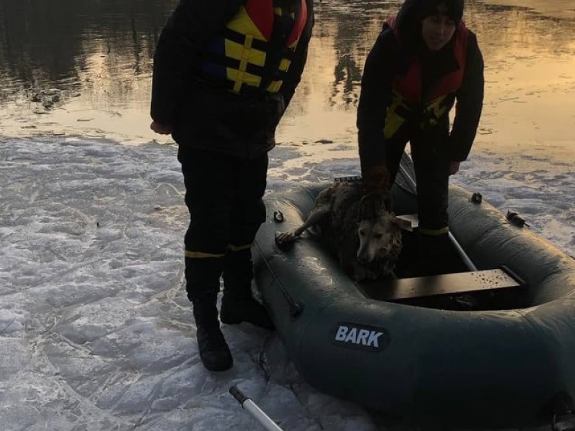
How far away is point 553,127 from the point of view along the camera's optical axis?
8.93 m

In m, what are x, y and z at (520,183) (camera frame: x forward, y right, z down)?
(6.71, 2.41, -0.34)

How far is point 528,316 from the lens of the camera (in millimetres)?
2840

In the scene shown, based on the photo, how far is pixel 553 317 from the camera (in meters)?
2.84

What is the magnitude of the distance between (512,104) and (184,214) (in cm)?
631

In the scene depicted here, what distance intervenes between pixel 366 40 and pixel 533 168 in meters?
9.43

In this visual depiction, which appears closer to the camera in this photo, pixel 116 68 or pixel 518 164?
pixel 518 164

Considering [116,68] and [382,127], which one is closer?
[382,127]

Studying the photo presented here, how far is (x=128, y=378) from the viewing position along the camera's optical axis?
361cm

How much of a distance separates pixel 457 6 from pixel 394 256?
4.60 ft

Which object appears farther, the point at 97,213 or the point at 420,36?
the point at 97,213

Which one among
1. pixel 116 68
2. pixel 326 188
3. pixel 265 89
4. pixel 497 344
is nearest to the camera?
pixel 497 344

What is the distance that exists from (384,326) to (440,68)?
5.32ft

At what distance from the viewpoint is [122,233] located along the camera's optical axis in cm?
561

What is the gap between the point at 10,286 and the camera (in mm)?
4665

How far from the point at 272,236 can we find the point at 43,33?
53.4ft

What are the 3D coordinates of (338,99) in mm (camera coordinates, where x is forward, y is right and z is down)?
(11146, 869, -1969)

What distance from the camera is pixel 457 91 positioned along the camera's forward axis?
3892 millimetres

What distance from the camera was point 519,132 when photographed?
29.1 ft

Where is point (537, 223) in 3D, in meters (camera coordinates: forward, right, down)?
(5.62, 2.17, 0.07)

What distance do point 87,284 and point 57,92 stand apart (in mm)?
8336

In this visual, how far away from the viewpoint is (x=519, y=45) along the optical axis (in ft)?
48.7

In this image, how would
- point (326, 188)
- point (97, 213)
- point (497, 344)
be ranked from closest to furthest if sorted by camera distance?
point (497, 344)
point (326, 188)
point (97, 213)
